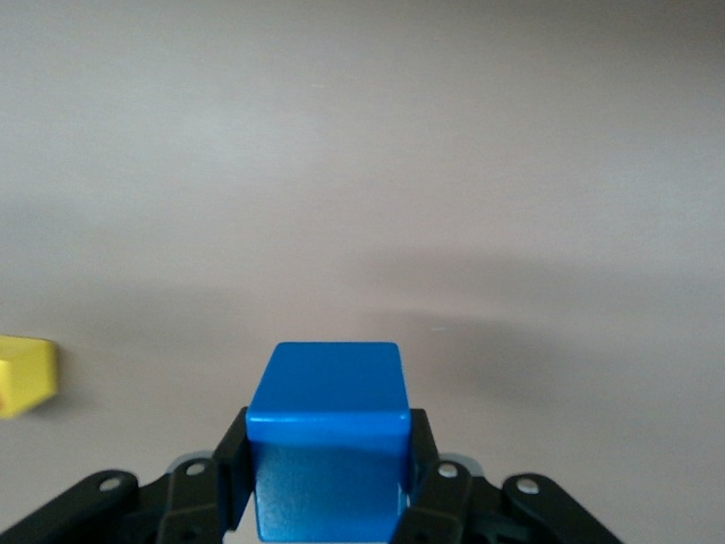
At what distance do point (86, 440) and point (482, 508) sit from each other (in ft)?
1.352

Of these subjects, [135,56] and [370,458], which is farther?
[135,56]

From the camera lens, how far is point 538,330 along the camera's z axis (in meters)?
0.357

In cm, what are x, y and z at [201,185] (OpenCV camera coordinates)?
(-13.1, -7.1, 34.9)

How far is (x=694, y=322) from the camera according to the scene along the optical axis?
13.76 inches

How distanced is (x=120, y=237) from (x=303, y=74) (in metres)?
0.199

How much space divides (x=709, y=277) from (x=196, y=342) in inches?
16.56

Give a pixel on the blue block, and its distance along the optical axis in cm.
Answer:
(329, 436), 13.8 cm

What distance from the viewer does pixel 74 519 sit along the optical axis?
96mm

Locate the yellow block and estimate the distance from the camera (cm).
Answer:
(25, 375), 35.5 cm

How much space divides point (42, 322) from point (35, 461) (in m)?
0.135

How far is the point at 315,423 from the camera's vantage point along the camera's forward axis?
13.7 centimetres

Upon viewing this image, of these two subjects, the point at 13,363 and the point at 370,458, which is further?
the point at 13,363

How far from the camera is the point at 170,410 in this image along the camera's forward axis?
0.385 m

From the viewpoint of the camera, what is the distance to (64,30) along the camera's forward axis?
33.3 cm

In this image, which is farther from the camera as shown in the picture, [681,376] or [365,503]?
[681,376]

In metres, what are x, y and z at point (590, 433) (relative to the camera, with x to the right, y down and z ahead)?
(0.192, 0.136, 0.370)

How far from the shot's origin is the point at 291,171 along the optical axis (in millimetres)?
344

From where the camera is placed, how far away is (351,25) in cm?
32.3
